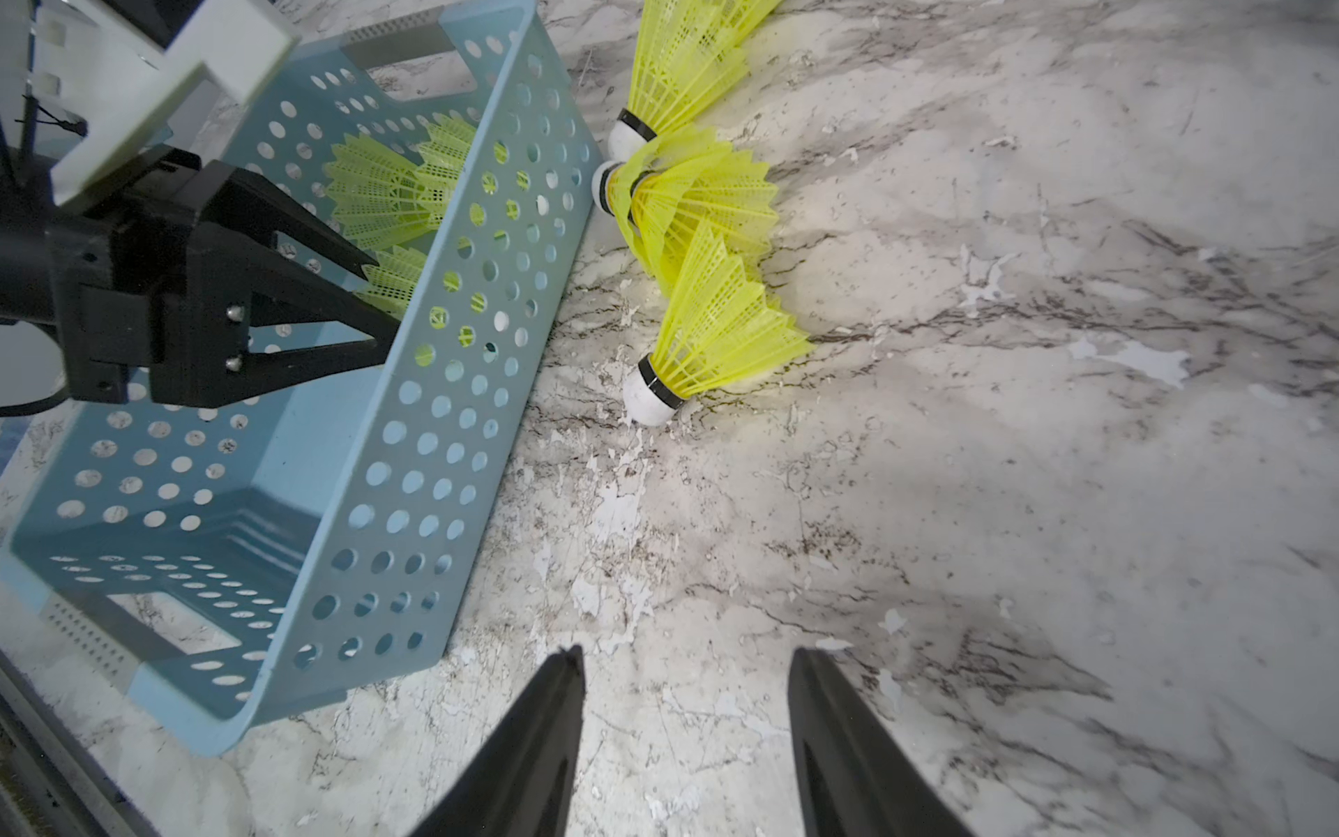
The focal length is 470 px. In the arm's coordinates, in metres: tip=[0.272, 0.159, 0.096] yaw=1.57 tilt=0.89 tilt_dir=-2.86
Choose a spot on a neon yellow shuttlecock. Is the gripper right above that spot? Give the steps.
Neon yellow shuttlecock: at (727, 333)
Going straight down, the gripper lands at: (754, 652)
Gap right in the image ~ 0.004 m
Gap up in the image ~ 0.101 m
Image right, in the arm's axes = (cos(yaw), sin(yaw)) = (cos(1.57), sin(1.57)) = (0.001, 1.000)
Image up, in the arm's axes = (-sin(yaw), cos(yaw)) = (-1.000, 0.001)
Move = gap right * image right + gap up * image up = 0.004 * (0.001, 1.000) + 0.101 * (-1.000, 0.001) = (-0.101, 0.004) m
Target = tip + move = (0.272, 0.159) + (-0.101, 0.004) = (0.171, 0.163) m
Distance to move = sqrt((-0.101)**2 + 0.004**2) = 0.101 m
Lined up (within 0.02 m)? 0.101 >= 0.02, so no
